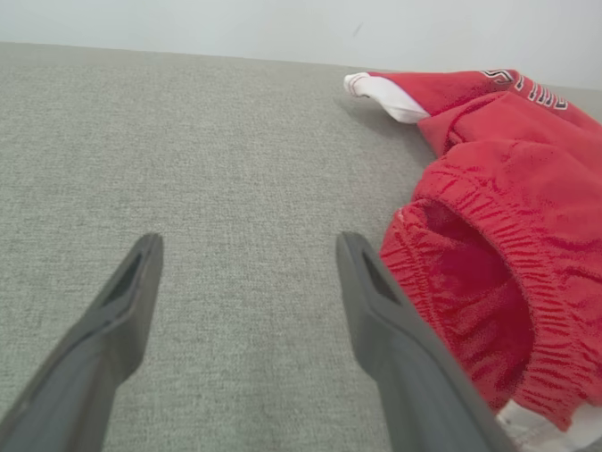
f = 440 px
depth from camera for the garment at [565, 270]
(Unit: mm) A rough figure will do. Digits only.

171

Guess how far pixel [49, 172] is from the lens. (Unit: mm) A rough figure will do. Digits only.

222

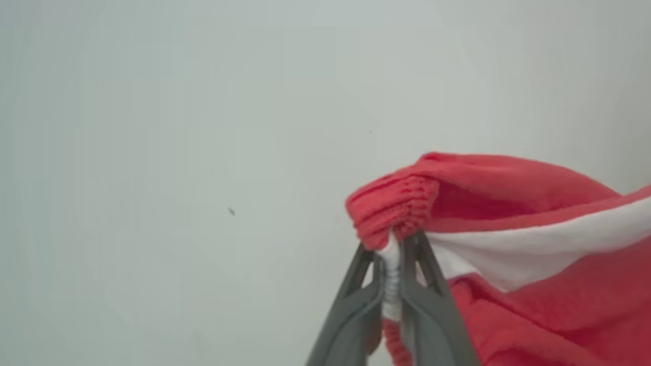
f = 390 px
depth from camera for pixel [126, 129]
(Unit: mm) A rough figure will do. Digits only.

372

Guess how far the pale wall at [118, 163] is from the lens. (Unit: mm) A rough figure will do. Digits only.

372

